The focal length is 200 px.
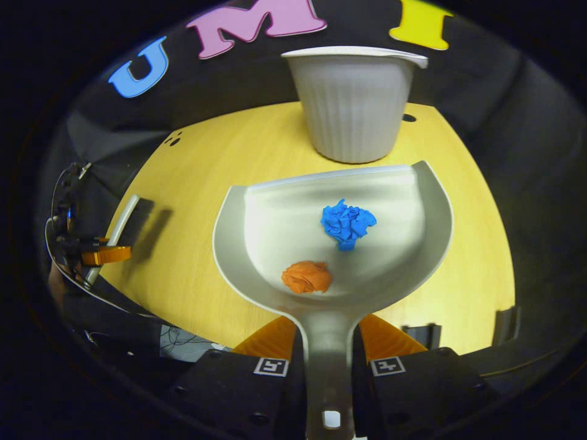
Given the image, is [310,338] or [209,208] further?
[209,208]

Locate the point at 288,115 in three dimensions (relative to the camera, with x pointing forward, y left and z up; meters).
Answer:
(0.513, 0.030, 0.357)

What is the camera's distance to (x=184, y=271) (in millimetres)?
318

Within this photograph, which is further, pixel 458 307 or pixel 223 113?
pixel 223 113

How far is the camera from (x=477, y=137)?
1.151ft

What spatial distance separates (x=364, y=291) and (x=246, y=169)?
0.368m

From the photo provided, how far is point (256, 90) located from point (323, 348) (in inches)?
28.24

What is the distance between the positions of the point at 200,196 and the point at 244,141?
0.678ft

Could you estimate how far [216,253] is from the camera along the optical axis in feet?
0.504

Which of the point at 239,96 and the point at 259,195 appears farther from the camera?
the point at 239,96

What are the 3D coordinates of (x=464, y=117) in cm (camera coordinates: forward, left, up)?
(36.9, -54.1, 40.7)

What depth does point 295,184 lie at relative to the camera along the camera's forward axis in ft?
0.631

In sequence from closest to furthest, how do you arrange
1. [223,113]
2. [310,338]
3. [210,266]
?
[310,338] < [210,266] < [223,113]

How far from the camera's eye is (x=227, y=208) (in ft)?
0.629

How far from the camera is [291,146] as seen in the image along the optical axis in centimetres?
41.2

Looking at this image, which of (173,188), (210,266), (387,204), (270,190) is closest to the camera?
(387,204)

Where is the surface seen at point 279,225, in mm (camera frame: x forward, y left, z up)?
(191, 14, -6)

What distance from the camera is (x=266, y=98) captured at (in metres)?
0.545

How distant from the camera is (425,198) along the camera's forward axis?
143 mm

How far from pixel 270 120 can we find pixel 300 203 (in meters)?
0.468

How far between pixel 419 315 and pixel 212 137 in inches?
28.91

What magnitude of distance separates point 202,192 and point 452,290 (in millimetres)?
518

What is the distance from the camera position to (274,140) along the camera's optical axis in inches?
17.47
